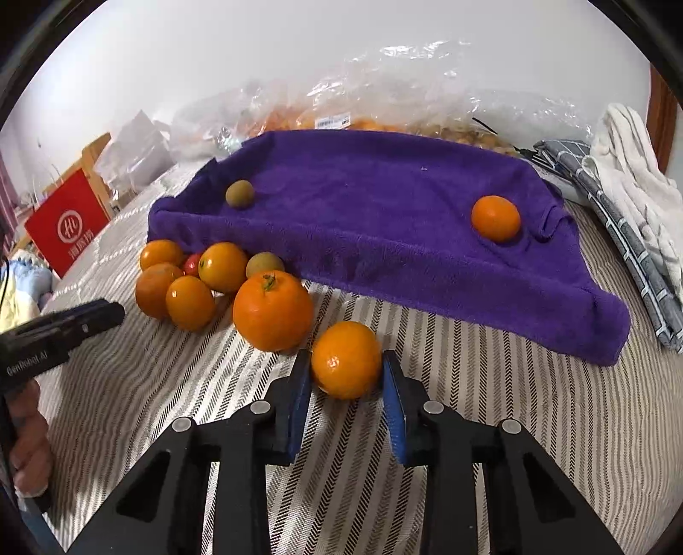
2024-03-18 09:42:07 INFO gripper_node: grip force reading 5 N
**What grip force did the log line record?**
The log line recorded a grip force of 5 N.

**In this picture, how far from the camera is the striped bedcover @ (491, 384) (cm)?**
Close to 11.5 cm.

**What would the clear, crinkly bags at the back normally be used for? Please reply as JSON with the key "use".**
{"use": "holding and carrying things"}

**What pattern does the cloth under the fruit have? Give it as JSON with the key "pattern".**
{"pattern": "stripes"}

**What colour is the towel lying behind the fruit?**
Purple

